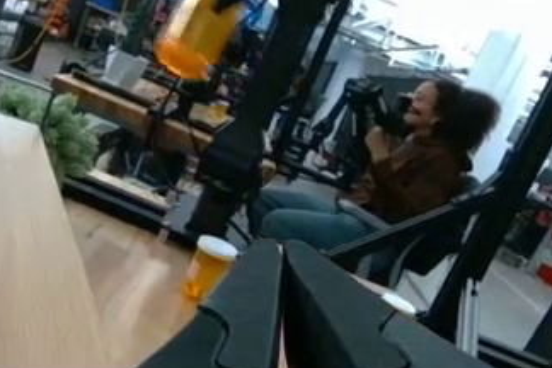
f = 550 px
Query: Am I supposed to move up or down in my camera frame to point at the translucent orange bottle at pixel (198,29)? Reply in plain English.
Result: Shift up.
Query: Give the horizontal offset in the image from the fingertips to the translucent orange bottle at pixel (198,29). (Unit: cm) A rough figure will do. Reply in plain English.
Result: Should be 4 cm left.
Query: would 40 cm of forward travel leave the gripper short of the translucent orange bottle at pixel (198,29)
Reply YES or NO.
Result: NO
